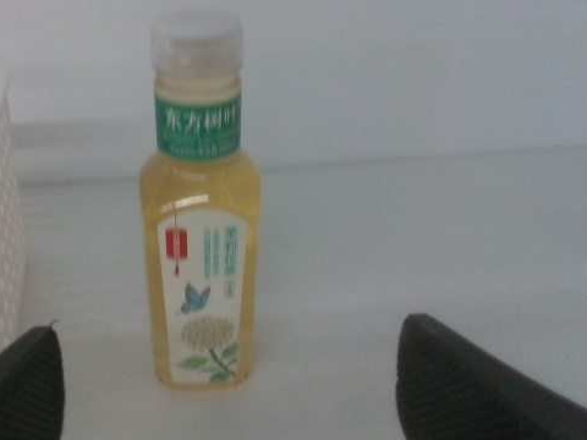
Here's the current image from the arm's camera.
How far ahead of your fingertips is the bottle at (198, 175), counting only the way the gripper faces, in cm? No need to be exact. Answer: 14
How far do I need to slide sideways to line up with the bottle at (198, 175), in cm? No need to be exact. Answer: 1 left
